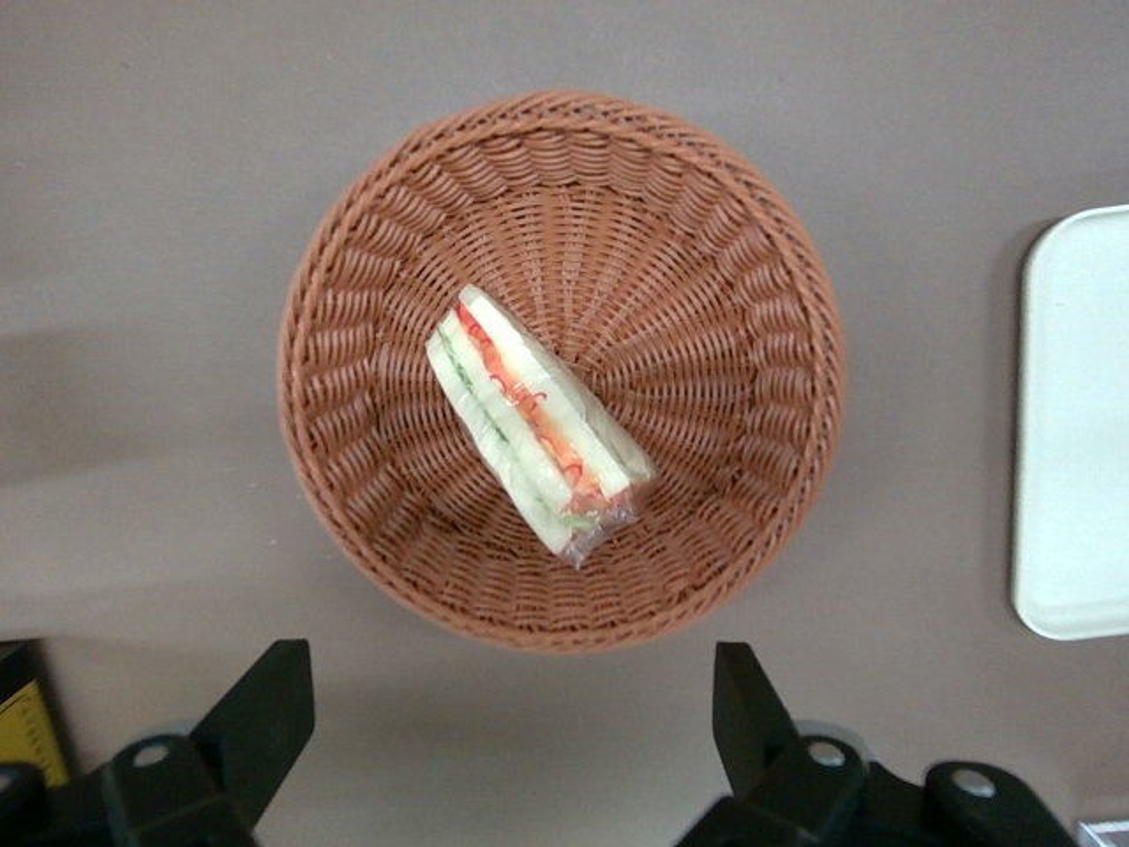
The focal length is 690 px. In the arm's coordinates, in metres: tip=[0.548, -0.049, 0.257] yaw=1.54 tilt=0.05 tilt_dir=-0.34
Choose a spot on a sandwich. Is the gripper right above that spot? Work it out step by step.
Sandwich: at (531, 431)
Where the gripper would land: (544, 487)
Gap right in the image ≈ -0.007 m
Gap up in the image ≈ 0.020 m
Image right, in the arm's axes = (cos(yaw), sin(yaw)) = (cos(1.54), sin(1.54)) = (0.031, 1.000)
Image up, in the arm's axes = (-sin(yaw), cos(yaw)) = (-1.000, 0.031)
Move = gap right × image right + gap up × image up = -0.007 × (0.031, 1.000) + 0.020 × (-1.000, 0.031) = (-0.020, -0.006) m
New position = tip + move = (0.548, -0.049) + (-0.020, -0.006) = (0.528, -0.055) m
Length of the move = √((-0.020)² + (-0.006)²) = 0.021 m
Lined up (within 0.02 m)? 0.021 ≥ 0.02, so no
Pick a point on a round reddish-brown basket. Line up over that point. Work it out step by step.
Round reddish-brown basket: at (743, 318)
Where the gripper would land: (544, 487)
Gap right in the image ≈ 0.109 m
Gap up in the image ≈ 0.065 m
Image right, in the arm's axes = (cos(yaw), sin(yaw)) = (cos(1.54), sin(1.54)) = (0.031, 1.000)
Image up, in the arm's axes = (-sin(yaw), cos(yaw)) = (-1.000, 0.031)
Move = gap right × image right + gap up × image up = 0.109 × (0.031, 1.000) + 0.065 × (-1.000, 0.031) = (-0.062, 0.111) m
New position = tip + move = (0.548, -0.049) + (-0.062, 0.111) = (0.486, 0.062) m
Length of the move = √((-0.062)² + 0.111²) = 0.127 m
Lined up before the move (within 0.02 m)? 0.127 ≥ 0.02, so no
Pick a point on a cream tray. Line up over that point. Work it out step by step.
Cream tray: at (1073, 442)
Where the gripper would land: (544, 487)
Gap right in the image ≈ 0.314 m
Gap up in the image ≈ -0.011 m (measured parallel to the ground, though from here the point appears above the landing spot)
Image right, in the arm's axes = (cos(yaw), sin(yaw)) = (cos(1.54), sin(1.54)) = (0.031, 1.000)
Image up, in the arm's axes = (-sin(yaw), cos(yaw)) = (-1.000, 0.031)
Move = gap right × image right + gap up × image up = 0.314 × (0.031, 1.000) + (-0.011) × (-1.000, 0.031) = (0.021, 0.314) m
New position = tip + move = (0.548, -0.049) + (0.021, 0.314) = (0.569, 0.265) m
Length of the move = √(0.021² + 0.314²) = 0.315 m
Lined up before the move (within 0.02 m)? 0.315 ≥ 0.02, so no
